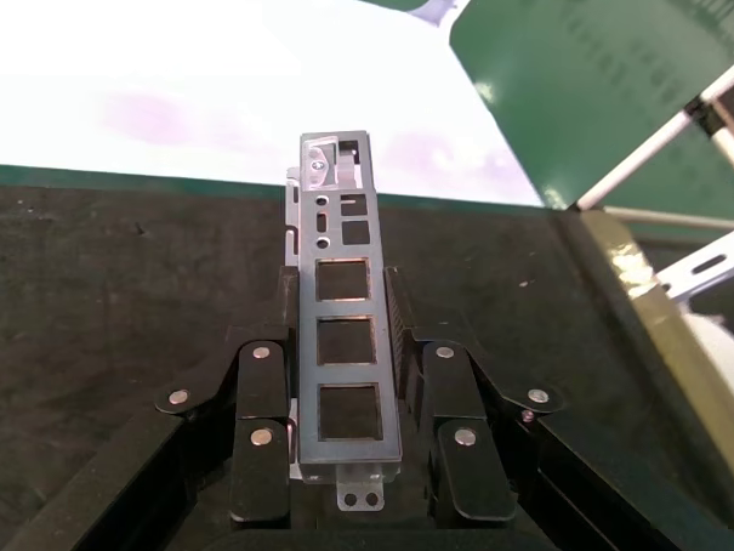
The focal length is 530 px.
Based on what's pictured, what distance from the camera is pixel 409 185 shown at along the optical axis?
53.0 cm

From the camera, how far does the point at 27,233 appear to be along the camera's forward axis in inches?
8.24

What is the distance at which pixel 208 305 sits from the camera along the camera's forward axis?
0.230m

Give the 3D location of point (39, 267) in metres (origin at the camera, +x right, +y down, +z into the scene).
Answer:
(-0.135, -0.003, 0.204)

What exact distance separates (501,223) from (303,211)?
0.699 feet

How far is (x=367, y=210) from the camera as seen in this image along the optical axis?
175 millimetres

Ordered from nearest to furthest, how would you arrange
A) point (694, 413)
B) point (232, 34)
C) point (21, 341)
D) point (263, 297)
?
point (21, 341)
point (263, 297)
point (694, 413)
point (232, 34)

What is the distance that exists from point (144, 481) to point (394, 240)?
0.765 feet

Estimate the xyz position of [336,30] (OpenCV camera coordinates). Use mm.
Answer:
(-36, -279, 604)

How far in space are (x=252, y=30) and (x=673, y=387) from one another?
17.82 inches

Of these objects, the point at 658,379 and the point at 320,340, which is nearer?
the point at 320,340

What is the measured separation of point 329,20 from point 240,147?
28.4 cm

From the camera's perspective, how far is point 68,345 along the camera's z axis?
0.192m

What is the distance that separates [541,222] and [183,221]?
0.241 m

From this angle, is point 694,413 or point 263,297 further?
point 694,413

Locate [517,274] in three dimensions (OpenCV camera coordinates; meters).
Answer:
(0.090, 0.000, 0.332)

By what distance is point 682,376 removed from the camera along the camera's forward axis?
1.088 ft

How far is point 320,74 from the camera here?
1.752 ft

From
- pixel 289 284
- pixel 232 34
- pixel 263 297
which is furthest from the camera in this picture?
pixel 232 34

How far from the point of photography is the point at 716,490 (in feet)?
0.959

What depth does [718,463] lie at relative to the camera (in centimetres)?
30.4

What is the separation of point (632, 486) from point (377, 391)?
0.066 m

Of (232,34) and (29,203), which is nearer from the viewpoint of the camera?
(29,203)
